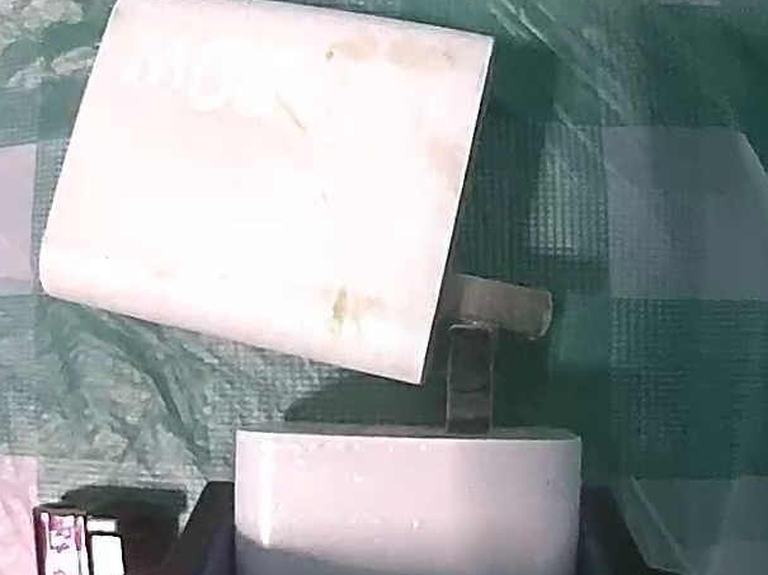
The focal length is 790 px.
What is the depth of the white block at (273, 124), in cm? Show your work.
Real size: about 4.8 cm
Edge pixels: (225, 340), (301, 4)
Size in pixels = sqrt((301 - 225)^2 + (340 - 4)^2) = 344 px
Depth = focal length * real size / size in pixels = 790 * 4.8 / 344 = 11.0 cm
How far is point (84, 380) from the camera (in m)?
0.13
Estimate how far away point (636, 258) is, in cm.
12.6
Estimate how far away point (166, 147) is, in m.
0.10
